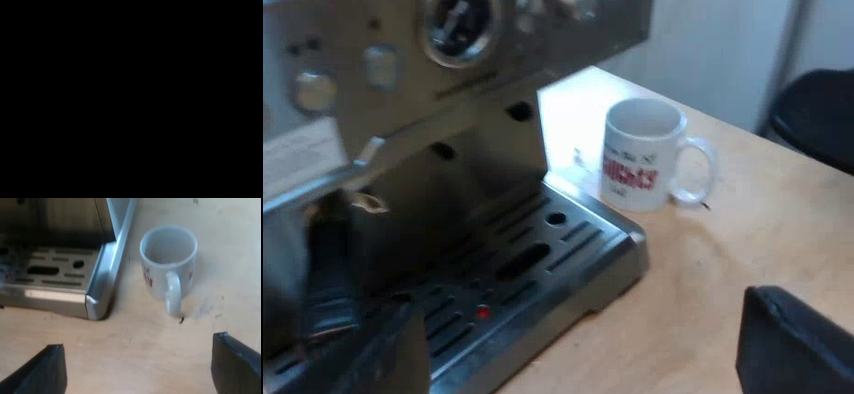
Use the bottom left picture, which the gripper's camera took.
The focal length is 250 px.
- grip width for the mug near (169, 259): 8.0cm
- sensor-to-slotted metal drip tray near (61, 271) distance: 39.7cm
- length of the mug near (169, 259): 11.5cm
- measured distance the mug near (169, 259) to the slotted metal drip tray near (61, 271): 18.0cm
